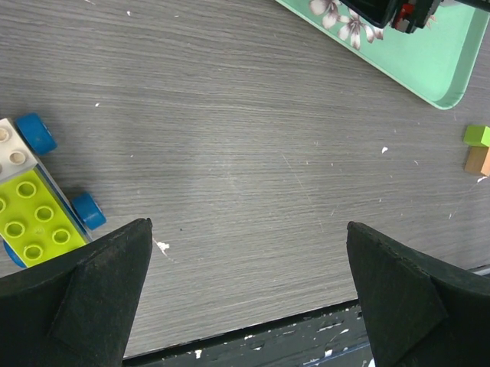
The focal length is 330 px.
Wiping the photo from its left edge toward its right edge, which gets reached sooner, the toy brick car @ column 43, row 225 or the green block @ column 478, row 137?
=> the toy brick car
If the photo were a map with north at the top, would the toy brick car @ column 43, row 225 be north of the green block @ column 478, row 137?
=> no
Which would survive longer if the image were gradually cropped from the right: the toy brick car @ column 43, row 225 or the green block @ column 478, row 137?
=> the toy brick car
